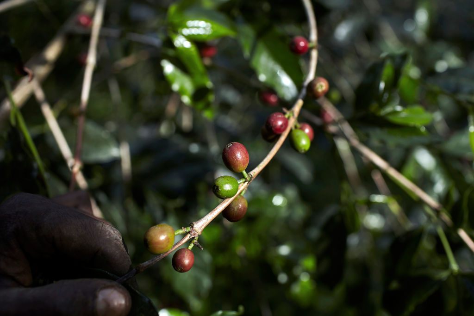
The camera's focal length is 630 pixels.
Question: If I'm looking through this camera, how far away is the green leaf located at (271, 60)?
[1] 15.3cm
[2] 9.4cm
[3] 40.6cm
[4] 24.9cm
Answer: [3]

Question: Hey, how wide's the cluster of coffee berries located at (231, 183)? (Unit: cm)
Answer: 1.5cm.

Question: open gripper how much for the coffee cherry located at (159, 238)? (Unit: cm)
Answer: 1.2cm.

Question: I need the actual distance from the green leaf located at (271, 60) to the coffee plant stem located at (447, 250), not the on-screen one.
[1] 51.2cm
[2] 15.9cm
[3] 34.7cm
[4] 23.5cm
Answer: [2]

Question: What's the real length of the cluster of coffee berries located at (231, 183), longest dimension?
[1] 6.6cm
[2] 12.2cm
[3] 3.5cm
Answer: [3]

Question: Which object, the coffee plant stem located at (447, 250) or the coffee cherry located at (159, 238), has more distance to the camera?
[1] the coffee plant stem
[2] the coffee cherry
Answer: [1]

